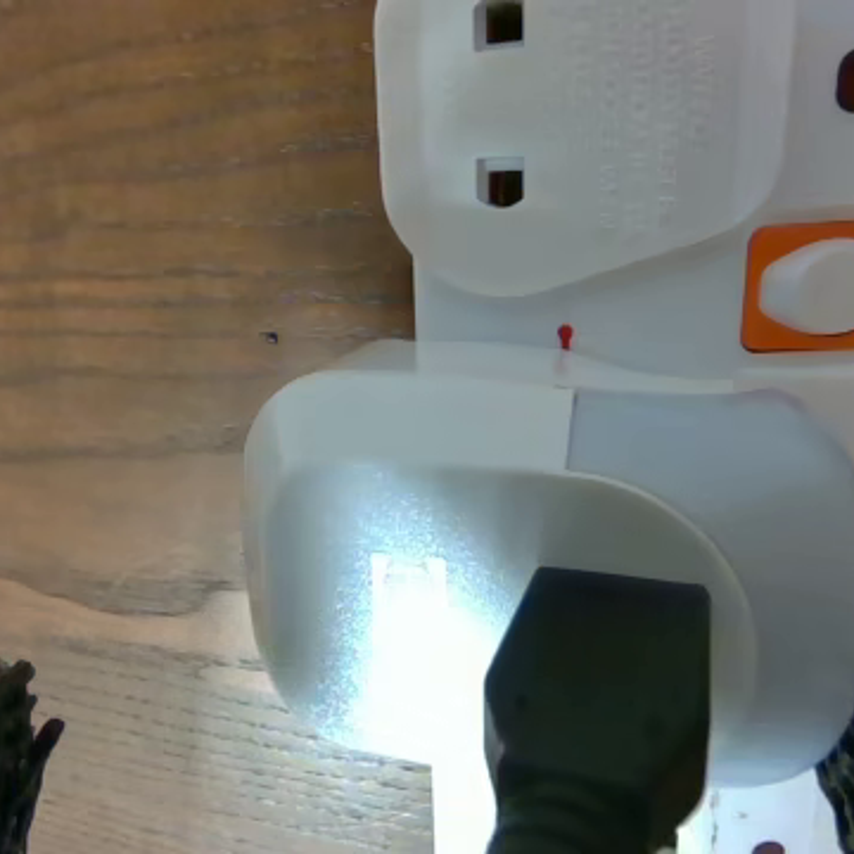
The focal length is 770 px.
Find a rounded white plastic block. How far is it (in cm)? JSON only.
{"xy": [831, 288], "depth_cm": 9.3}
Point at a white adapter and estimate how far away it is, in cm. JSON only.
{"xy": [667, 162], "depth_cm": 9.0}
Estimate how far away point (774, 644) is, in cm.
7.2
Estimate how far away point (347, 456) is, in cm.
8.2
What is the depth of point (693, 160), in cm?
8.9
